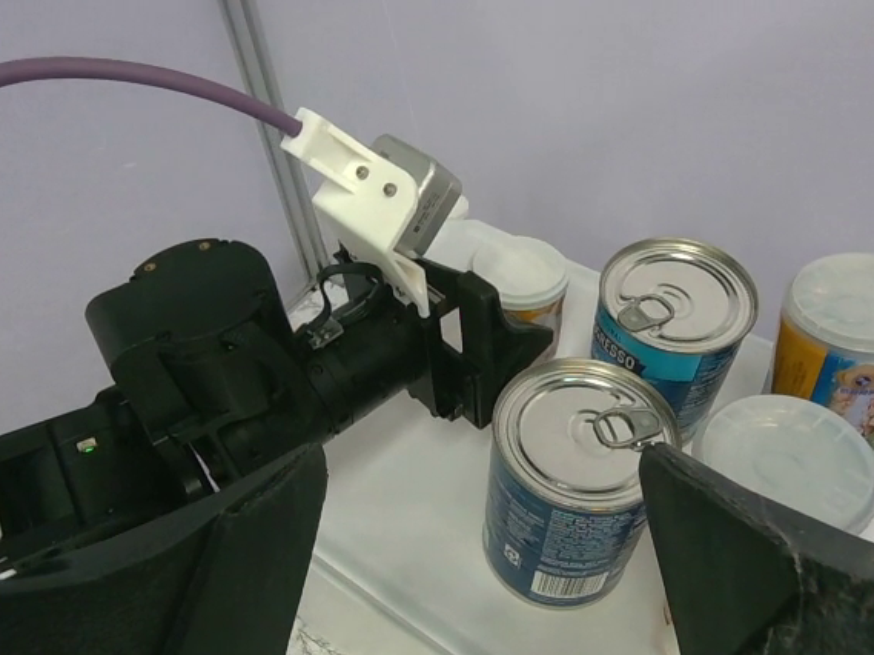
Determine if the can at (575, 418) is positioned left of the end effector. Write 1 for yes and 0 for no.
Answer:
0
